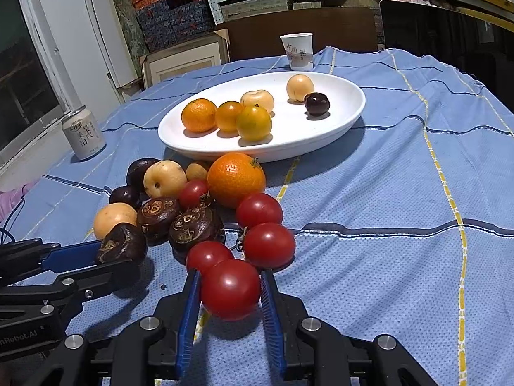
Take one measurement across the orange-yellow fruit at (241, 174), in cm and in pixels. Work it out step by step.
Actual size ≈ 4.2 cm
Endpoints: (210, 192), (259, 164)
Size in the image = √((259 − 210)² + (192 − 164)²) = 56 px
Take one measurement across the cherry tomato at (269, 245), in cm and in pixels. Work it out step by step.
Actual size ≈ 3.1 cm
Endpoints: (243, 245), (295, 245)
Size in the image = 295 − 243 = 52 px
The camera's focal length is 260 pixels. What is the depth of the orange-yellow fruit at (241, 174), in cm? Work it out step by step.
Depth = focal length × actual size ÷ size in the image = 260 × 4.2 ÷ 56 = 19.5 cm
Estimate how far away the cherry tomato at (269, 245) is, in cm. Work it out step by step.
Depth = focal length × actual size ÷ size in the image = 260 × 3.1 ÷ 52 = 15.5 cm
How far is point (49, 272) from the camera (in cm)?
20.7
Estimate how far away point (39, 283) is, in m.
0.196
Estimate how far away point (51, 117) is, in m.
1.128
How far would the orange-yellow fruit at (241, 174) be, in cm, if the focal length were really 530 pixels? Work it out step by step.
Depth = focal length × actual size ÷ size in the image = 530 × 4.2 ÷ 56 = 39.8 cm
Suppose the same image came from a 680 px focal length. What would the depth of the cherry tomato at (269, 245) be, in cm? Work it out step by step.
Depth = focal length × actual size ÷ size in the image = 680 × 3.1 ÷ 52 = 40.5 cm
